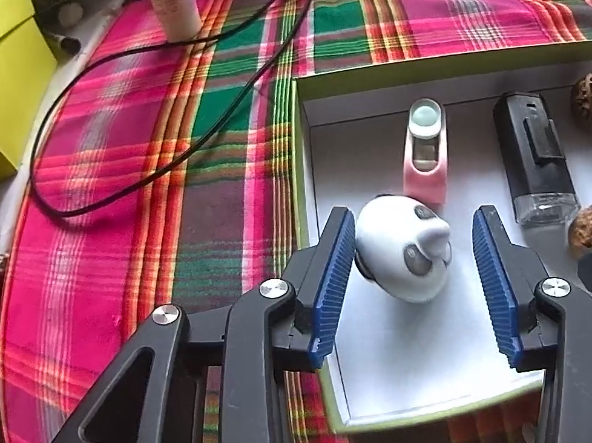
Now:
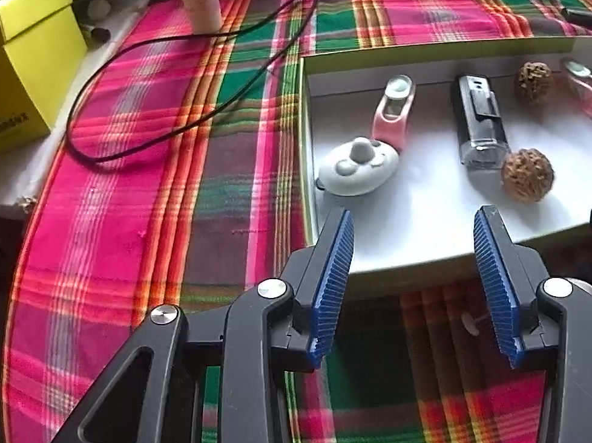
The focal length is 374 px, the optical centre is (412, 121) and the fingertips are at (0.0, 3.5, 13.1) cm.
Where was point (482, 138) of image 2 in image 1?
[545, 192]
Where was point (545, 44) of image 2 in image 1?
out of view
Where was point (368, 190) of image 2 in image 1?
[414, 297]
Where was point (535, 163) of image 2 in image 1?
out of view
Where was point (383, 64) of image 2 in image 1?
[403, 83]
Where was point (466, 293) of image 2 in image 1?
[527, 407]
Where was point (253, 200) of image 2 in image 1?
[243, 280]
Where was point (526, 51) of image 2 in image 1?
[582, 57]
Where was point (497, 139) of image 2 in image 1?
[563, 191]
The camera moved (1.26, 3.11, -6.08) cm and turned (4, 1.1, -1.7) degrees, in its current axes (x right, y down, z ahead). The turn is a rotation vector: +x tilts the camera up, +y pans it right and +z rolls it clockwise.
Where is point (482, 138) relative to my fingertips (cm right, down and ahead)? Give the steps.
In image 1: (545, 192)
Lens distortion: small
Corrected for the turn = (545, 192) rotated by (-4, -1.1, 1.7) degrees = (536, 223)
Parallax in y = 223 - 138 = 85 px
Pixels from centre = 223 - 121 = 102 px
Depth = (focal length · move down - pixels from centre · move ahead) / parallax = (374 · 3.11 - 102 · (-6.08)) / 85 = (1163.14 - (-620.16)) / 85 = 1783.3 / 85 = 21.0 cm
Right of the camera = (x - centre x) · depth / focal length = (482 - 412) · 21.0 / 374 = 3.9 cm
Down from the camera = (y - centre y) · depth / focal length = (138 - 121) · 21.0 / 374 = 1.0 cm
Offset = (right, down, depth) - fingertips = (3.9, 1.0, 21.0) - (0.0, 3.5, 13.1) = (3.9, -2.5, 7.9) cm
Is that point where the fingertips would close? no
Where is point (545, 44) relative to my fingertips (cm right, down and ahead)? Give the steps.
In image 1: out of view, so can't triangulate
Depth by eye ≈ 26.3 cm
Right of the camera ≈ 9.9 cm
Down from the camera ≈ -5.8 cm
Offset = (right, down, depth) - fingertips = (9.9, -5.8, 26.3) - (0.0, 3.5, 13.1) = (9.9, -9.3, 13.2) cm
Is that point where the fingertips would close? no
